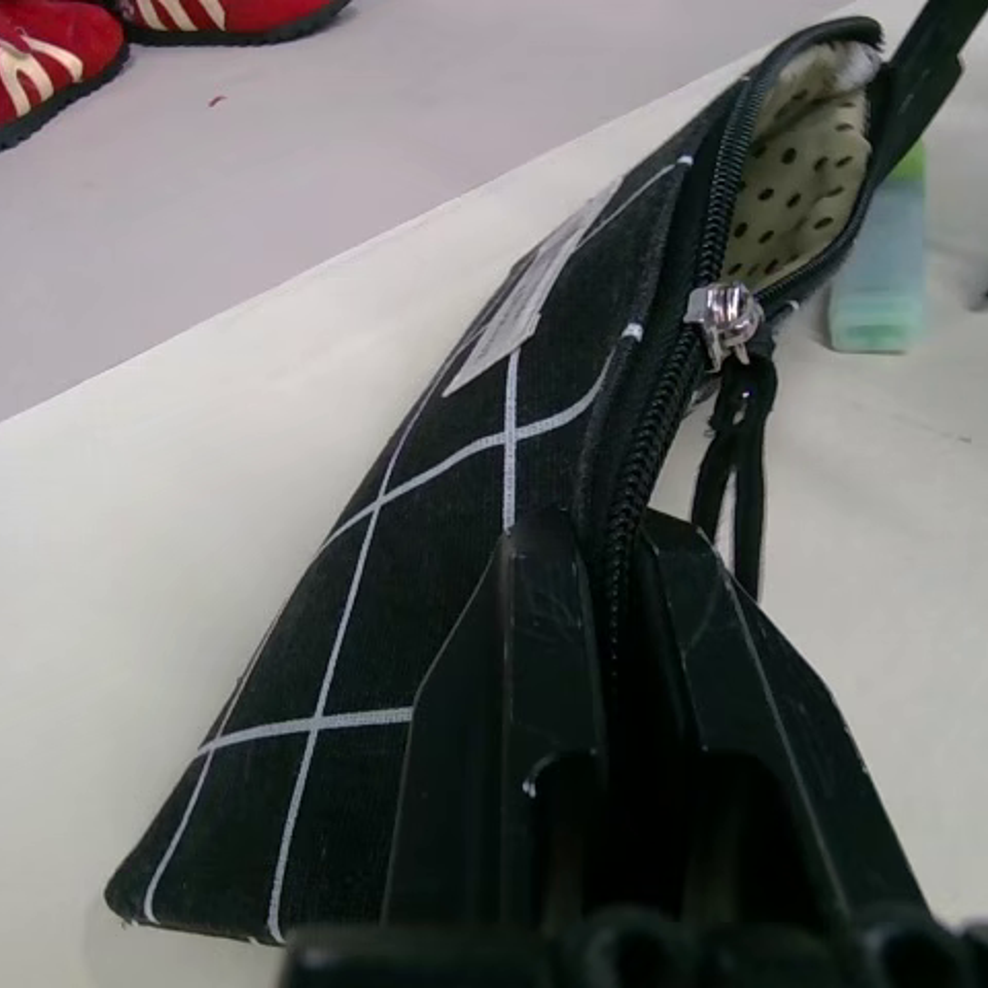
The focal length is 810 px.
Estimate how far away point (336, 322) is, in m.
0.290
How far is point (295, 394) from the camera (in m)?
0.263
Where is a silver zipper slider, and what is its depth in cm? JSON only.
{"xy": [725, 309], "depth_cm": 9.9}
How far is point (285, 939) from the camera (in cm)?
10.8
